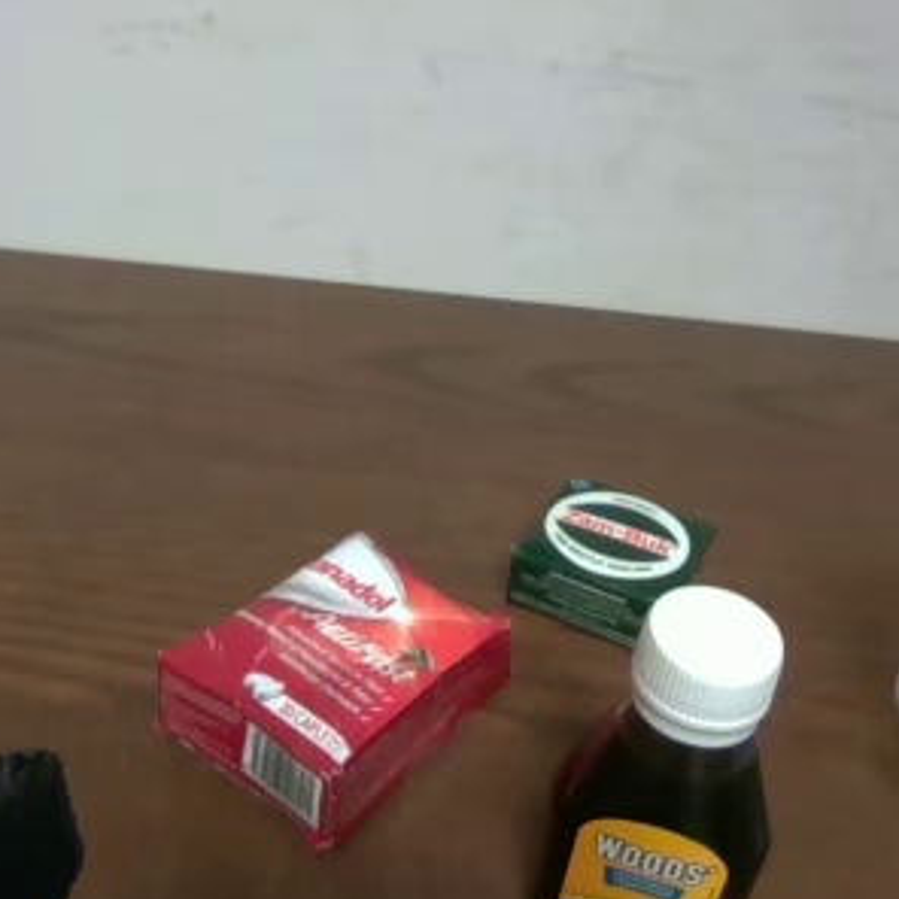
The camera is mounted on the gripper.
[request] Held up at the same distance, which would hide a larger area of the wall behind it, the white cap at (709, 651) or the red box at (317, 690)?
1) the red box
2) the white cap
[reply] 1)
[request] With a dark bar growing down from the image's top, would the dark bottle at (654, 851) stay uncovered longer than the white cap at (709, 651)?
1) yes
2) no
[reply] 1)
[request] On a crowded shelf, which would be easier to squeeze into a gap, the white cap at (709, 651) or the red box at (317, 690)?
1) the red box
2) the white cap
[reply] 2)
